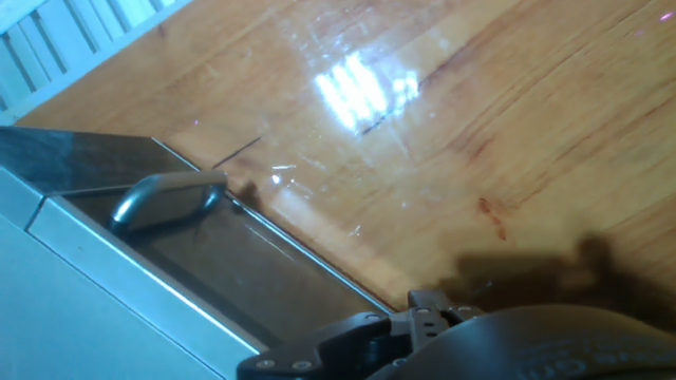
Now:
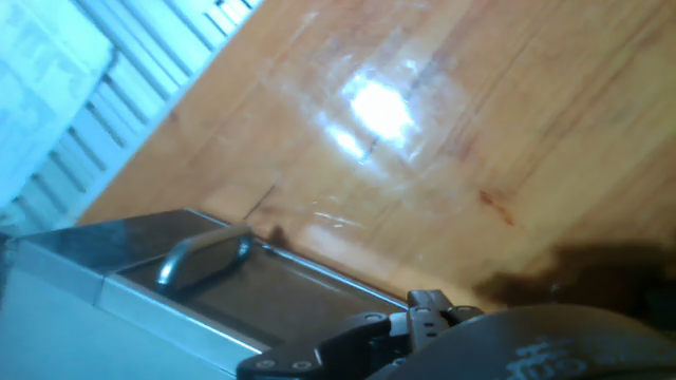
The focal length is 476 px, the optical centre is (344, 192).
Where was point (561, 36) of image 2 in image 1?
[608, 55]
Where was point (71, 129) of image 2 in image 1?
[35, 14]
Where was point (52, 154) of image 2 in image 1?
[5, 36]
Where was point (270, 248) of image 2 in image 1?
[240, 205]
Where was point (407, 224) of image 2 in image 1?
[394, 214]
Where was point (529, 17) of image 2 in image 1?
[581, 26]
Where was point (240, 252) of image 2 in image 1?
[206, 202]
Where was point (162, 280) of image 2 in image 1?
[117, 216]
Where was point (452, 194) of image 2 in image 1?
[450, 194]
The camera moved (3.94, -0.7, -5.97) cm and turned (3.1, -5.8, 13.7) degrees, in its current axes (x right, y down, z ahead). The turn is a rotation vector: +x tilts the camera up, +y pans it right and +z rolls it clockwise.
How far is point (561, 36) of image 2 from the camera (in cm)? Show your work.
In image 1: (608, 55)
Lens distortion: small
Without the rotation = (608, 55) rotated by (-3.1, 5.8, -13.7) degrees = (629, 8)
Shift in x = 629 - 561 = 68 px
Pixels from centre = 629 - 344 = 285 px
Depth = (focal length * move right - pixels from centre * move ahead) / shift = (476 * 3.94 - 285 * (-5.97)) / 68 = (1875.44 - (-1701.45)) / 68 = 3576.89 / 68 = 52.6 cm
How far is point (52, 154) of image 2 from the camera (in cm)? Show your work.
In image 1: (5, 36)
Lens distortion: small
Without the rotation = (5, 36) rotated by (-3.1, 5.8, -13.7) degrees = (54, 145)
Shift in y = 145 - 154 = -9 px, too small to triangulate
Depth by eye ≈ 66.5 cm
